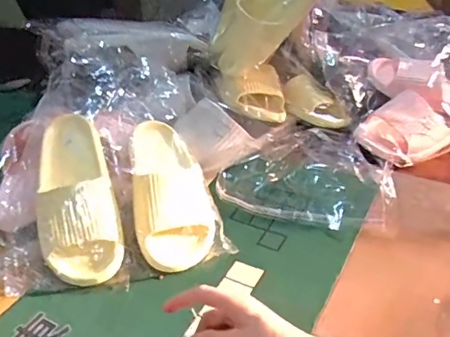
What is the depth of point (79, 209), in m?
0.57
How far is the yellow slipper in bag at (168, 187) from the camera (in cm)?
63.0
